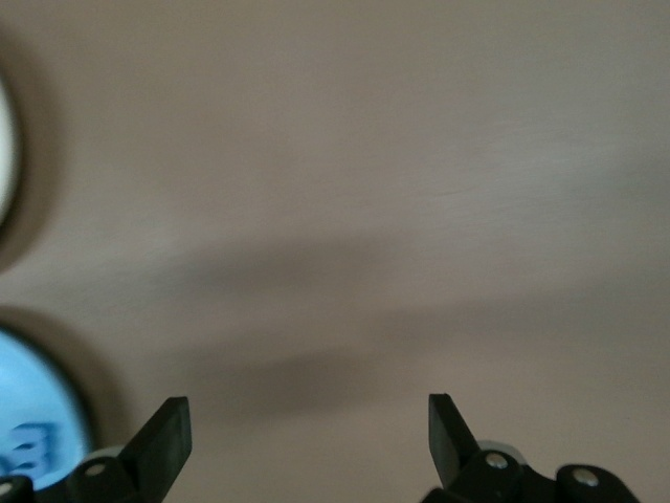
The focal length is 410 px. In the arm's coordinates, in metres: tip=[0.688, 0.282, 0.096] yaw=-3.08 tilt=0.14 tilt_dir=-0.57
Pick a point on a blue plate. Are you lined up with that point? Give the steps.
Blue plate: pixel (45, 434)
Going straight down, the gripper lands at: (335, 341)
Error right in the image ≈ -0.194 m
Error up in the image ≈ -0.062 m
Image right, in the arm's axes = (cos(yaw), sin(yaw)) = (cos(-3.08), sin(-3.08)) = (-0.998, -0.062)
Image up, in the arm's axes = (-sin(yaw), cos(yaw)) = (0.062, -0.998)
Move = error right · image right + error up · image up = -0.194 · (-0.998, -0.062) + (-0.062) · (0.062, -0.998) = (0.190, 0.074) m
Target = tip + move = (0.688, 0.282) + (0.190, 0.074) = (0.878, 0.356) m
Distance to move = √(0.190² + 0.074²) = 0.204 m
Lined up (within 0.02 m)? 0.204 ≥ 0.02, so no
